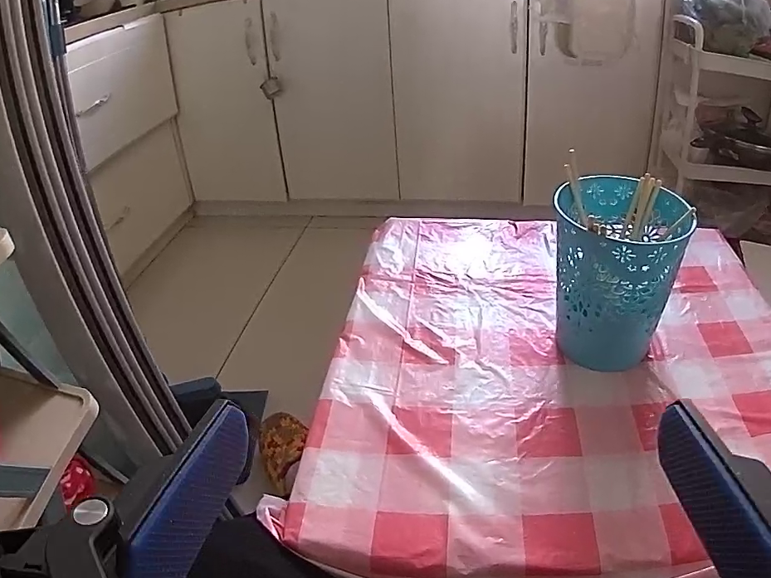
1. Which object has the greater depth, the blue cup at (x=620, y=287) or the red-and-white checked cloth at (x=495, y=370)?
The red-and-white checked cloth
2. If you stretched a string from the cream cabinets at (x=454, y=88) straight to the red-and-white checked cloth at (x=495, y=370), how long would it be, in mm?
1048 mm
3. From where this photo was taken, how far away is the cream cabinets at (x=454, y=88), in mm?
1361 mm
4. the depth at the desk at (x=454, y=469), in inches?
15.5 in
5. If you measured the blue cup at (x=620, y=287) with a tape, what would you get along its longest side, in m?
0.200 m
